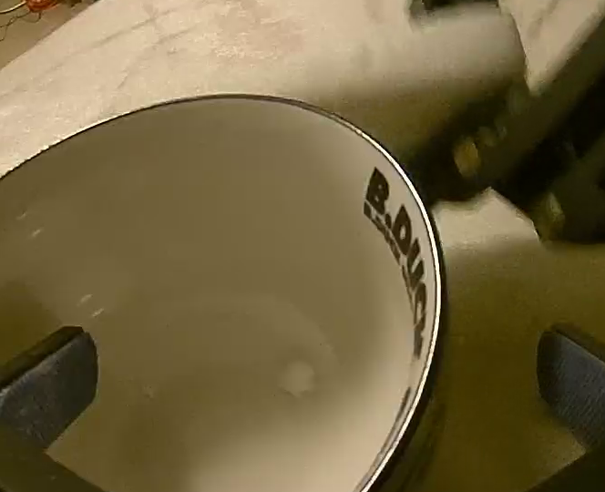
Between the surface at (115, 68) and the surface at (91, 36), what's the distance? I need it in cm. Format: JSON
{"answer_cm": 7.6}
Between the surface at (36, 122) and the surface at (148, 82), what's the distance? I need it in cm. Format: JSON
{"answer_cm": 6.4}
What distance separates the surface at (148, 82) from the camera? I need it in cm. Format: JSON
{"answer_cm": 34.2}
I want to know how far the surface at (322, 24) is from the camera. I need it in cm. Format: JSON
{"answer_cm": 34.3}
